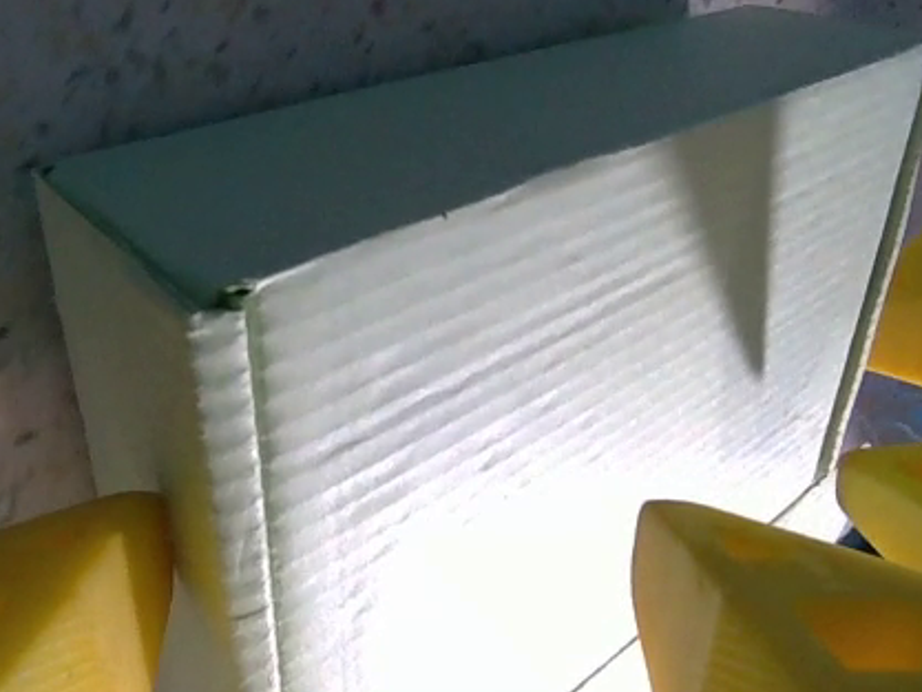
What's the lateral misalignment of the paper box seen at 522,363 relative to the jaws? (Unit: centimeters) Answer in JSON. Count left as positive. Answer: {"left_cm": -1.4}
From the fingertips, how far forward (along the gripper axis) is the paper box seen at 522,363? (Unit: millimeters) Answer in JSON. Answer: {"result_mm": 16}
